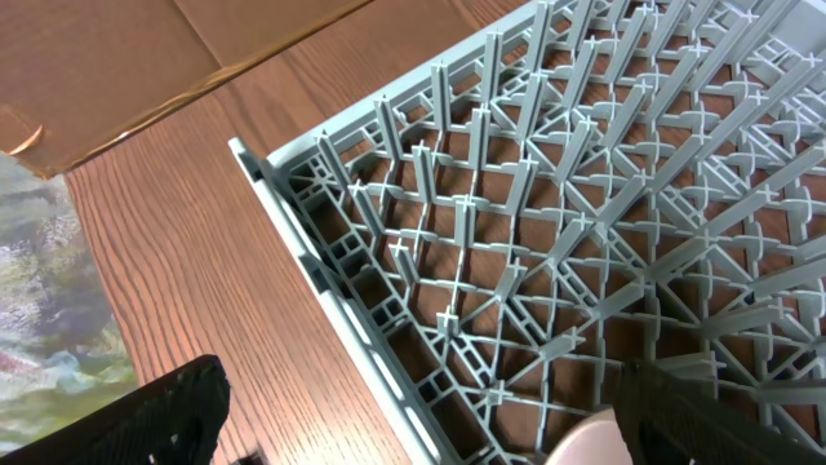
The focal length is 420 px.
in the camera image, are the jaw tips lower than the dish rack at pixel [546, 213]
Yes.

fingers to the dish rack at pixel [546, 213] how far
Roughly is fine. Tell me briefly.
My estimate: 11 in.

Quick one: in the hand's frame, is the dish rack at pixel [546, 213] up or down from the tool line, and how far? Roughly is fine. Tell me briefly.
Move the gripper 3 in down.

